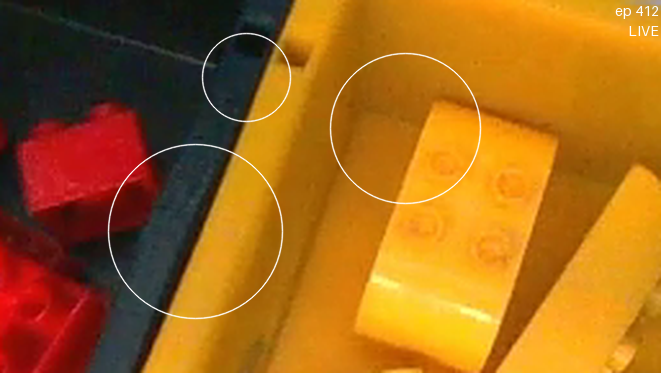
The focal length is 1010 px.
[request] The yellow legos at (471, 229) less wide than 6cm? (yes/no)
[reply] Yes
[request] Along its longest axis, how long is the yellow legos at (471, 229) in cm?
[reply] Roughly 5.9cm
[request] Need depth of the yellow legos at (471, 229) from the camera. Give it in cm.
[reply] Roughly 23.0cm
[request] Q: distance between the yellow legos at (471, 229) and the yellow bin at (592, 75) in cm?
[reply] Roughly 4.3cm
